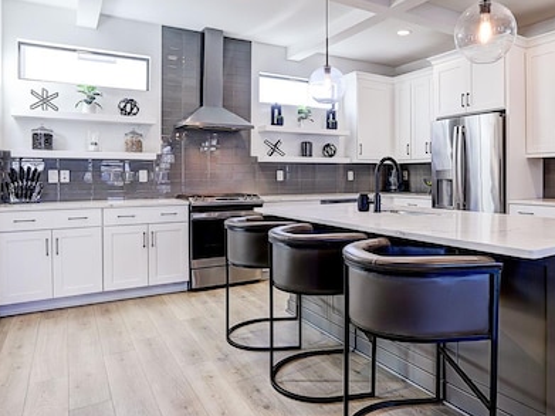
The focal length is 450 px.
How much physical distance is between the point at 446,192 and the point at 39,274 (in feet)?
12.9

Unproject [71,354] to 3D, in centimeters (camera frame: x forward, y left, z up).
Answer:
(314, 129, -92)

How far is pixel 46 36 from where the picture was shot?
451cm

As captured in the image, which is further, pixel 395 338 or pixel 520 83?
pixel 520 83

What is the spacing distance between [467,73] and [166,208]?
341 cm

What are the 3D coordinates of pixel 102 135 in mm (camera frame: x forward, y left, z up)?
(4795, 1745, 751)

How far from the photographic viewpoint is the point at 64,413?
2.37 meters

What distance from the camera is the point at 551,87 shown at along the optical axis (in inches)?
154

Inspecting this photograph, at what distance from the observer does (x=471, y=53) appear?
2.24 metres

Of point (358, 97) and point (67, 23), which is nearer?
point (67, 23)

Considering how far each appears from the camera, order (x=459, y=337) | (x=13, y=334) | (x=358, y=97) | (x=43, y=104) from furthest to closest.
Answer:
1. (x=358, y=97)
2. (x=43, y=104)
3. (x=13, y=334)
4. (x=459, y=337)

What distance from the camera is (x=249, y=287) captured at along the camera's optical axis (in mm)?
4688

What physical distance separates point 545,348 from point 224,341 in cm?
211

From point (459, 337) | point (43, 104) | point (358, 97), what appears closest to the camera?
point (459, 337)

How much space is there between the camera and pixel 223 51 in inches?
205

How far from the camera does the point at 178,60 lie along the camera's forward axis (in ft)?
16.5

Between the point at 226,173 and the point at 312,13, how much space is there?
2074 mm

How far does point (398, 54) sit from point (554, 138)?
254 centimetres

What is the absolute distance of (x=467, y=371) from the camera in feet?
6.57

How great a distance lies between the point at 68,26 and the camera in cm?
460

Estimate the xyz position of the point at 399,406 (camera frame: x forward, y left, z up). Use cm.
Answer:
(218, -60, -96)

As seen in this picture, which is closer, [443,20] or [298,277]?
[298,277]

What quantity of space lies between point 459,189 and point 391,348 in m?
2.51
